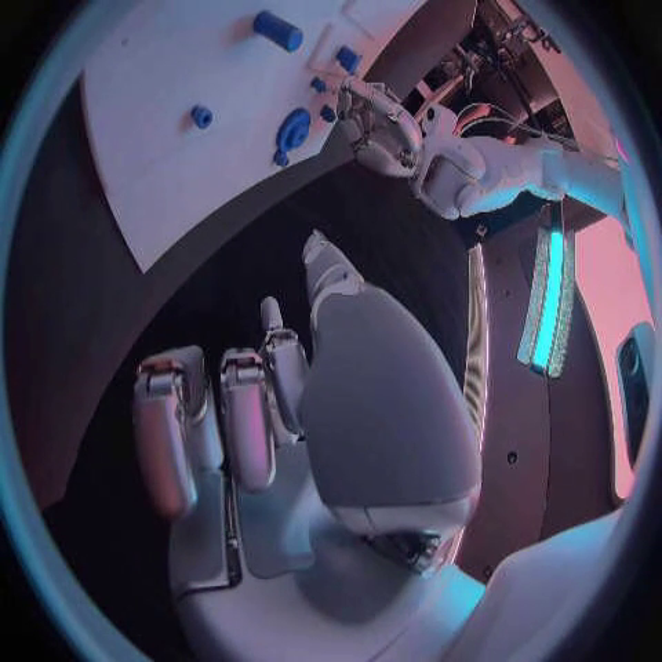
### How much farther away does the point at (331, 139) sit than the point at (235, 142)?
Around 19.9cm deeper.

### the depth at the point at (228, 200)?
It's about 22.3cm away.

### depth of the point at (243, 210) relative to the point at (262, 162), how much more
Close to 7.0cm.

